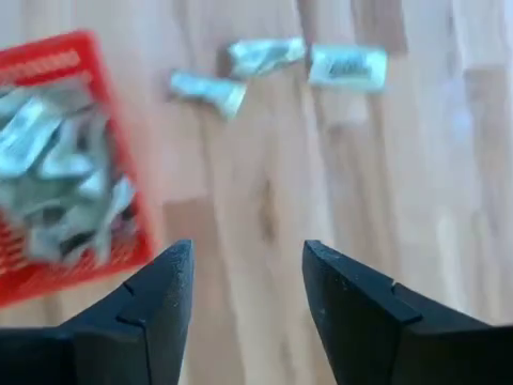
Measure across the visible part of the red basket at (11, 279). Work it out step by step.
Physical span ≈ 15.1 cm
Edges: (3, 50), (68, 285)
Span in pixels = √((68 − 3)² + (285 − 50)²) = 244 px
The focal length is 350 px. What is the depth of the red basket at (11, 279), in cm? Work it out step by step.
Depth = focal length × physical span ÷ span in pixels = 350 × 15.1 ÷ 244 = 21.7 cm
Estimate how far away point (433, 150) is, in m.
0.286
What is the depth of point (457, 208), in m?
0.286
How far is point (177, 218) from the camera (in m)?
0.271
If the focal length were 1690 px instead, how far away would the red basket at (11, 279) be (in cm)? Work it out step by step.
Depth = focal length × physical span ÷ span in pixels = 1690 × 15.1 ÷ 244 = 104.6 cm
